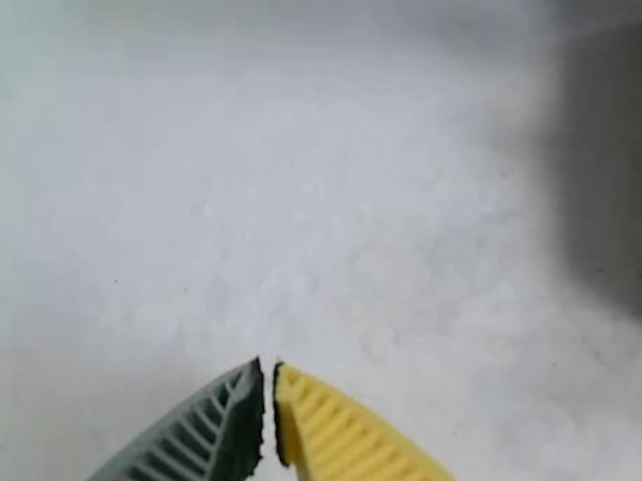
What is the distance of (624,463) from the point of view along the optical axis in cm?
16.6

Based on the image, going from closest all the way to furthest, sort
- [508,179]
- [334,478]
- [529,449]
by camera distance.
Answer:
[334,478], [529,449], [508,179]

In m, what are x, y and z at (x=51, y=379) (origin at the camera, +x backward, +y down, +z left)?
(-0.199, 0.045, 0.087)

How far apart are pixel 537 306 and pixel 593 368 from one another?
2.3 cm

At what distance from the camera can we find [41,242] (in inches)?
9.05

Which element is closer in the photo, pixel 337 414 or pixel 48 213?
pixel 337 414

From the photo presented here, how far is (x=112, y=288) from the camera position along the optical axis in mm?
215

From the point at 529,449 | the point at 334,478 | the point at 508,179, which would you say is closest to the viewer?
the point at 334,478

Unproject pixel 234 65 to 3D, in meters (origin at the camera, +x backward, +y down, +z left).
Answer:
(-0.267, -0.074, 0.037)

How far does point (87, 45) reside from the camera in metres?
0.286

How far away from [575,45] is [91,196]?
193mm

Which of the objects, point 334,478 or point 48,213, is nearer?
point 334,478

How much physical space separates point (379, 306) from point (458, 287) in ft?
0.083

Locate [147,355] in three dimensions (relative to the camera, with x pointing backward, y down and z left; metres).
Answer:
(-0.200, 0.037, 0.056)

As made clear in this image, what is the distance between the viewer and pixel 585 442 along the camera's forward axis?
0.170m

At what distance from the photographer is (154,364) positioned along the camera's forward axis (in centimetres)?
19.8

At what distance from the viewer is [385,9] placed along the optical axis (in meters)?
0.273

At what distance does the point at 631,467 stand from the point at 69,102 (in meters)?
0.244

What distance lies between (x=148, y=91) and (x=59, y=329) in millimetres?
109

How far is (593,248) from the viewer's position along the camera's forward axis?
0.201 meters

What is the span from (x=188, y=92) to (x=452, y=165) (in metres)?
0.113

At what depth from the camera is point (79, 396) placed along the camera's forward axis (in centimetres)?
19.5

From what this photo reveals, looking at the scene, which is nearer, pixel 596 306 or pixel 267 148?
pixel 596 306
